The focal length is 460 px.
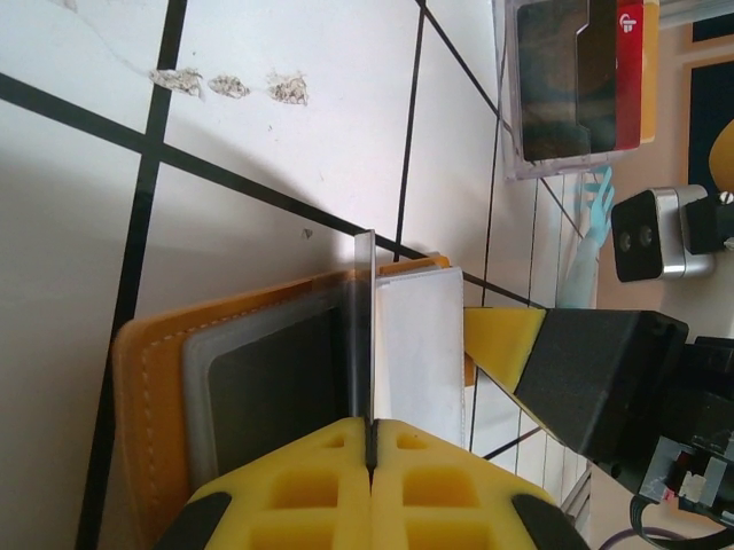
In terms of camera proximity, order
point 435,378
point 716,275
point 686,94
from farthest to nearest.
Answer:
point 686,94 → point 716,275 → point 435,378

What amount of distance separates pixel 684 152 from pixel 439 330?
0.74 metres

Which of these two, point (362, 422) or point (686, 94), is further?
point (686, 94)

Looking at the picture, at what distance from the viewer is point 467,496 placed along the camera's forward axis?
0.07 m

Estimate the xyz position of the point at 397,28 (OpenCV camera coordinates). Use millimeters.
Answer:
(12, -92, 166)

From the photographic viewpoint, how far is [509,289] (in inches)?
11.66

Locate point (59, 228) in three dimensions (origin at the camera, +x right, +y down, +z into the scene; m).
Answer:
(-0.052, -0.008, 0.076)

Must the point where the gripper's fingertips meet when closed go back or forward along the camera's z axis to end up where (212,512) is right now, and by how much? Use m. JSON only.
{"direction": "back", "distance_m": 0.034}

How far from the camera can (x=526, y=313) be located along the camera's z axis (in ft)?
0.60

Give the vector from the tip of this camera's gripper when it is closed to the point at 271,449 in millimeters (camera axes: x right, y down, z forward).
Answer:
(-21, 2, 1)

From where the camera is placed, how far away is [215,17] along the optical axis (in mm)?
101

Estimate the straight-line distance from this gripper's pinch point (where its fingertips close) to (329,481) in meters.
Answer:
0.02

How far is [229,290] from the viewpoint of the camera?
107 mm

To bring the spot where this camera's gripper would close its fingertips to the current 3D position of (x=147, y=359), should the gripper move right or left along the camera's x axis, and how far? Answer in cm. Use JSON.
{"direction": "left", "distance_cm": 3.7}

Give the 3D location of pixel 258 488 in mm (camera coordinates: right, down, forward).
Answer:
(-15, 31, 66)

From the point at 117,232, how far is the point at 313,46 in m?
0.08

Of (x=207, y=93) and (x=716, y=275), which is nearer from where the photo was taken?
(x=207, y=93)

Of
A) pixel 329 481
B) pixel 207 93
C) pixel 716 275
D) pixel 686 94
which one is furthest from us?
pixel 686 94

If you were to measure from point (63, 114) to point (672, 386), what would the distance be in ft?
0.68

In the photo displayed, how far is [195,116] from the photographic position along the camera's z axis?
9.7cm

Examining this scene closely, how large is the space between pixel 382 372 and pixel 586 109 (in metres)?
0.22

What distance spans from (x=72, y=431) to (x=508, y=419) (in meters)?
0.28

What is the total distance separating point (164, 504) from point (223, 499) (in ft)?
0.07

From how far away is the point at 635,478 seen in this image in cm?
16.4

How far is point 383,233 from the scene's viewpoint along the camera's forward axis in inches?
6.43

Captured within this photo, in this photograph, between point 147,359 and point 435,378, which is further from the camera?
point 435,378

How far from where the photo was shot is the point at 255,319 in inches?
3.65
